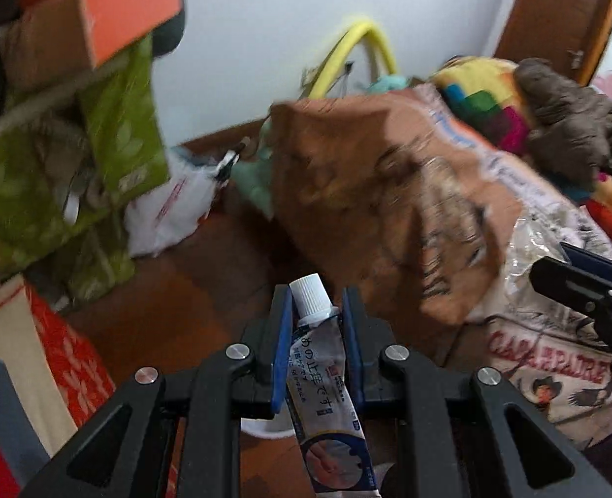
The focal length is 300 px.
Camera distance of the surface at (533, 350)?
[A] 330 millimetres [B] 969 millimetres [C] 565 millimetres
A
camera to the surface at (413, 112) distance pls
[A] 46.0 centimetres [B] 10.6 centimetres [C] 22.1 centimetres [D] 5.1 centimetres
A
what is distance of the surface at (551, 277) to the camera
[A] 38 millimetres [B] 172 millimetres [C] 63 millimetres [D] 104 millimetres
D
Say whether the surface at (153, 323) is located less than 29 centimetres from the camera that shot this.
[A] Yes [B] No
B
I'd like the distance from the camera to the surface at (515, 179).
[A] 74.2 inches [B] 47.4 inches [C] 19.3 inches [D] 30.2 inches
C
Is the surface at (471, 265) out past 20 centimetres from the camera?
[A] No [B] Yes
B
